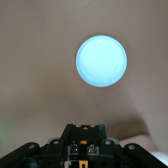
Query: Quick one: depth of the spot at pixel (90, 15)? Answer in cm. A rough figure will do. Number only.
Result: 47
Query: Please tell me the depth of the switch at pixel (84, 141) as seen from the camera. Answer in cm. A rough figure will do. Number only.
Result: 12
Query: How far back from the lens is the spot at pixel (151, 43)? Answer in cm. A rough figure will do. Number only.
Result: 48
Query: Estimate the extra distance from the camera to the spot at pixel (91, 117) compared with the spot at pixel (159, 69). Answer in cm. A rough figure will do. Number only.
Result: 9
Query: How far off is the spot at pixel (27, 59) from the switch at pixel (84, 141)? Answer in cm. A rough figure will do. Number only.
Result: 50
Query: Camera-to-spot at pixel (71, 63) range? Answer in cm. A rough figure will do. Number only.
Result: 53
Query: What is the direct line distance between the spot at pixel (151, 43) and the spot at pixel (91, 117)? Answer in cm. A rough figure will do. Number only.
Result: 38
